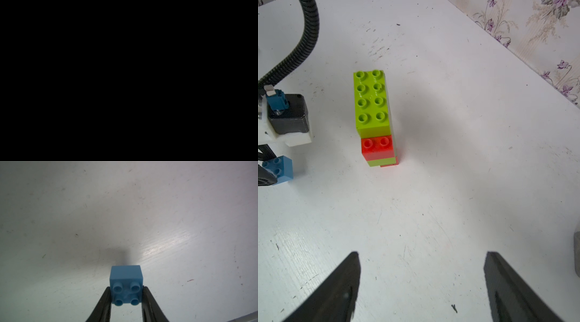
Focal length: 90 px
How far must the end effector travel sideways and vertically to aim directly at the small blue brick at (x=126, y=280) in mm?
1 mm left and 18 mm up
